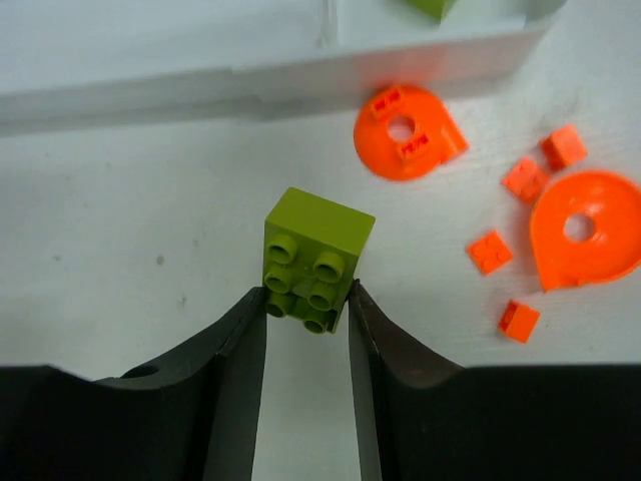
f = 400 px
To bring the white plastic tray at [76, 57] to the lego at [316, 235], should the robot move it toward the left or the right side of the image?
Right.
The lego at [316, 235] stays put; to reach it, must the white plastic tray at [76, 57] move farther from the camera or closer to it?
Closer.
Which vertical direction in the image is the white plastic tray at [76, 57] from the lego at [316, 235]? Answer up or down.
Up.
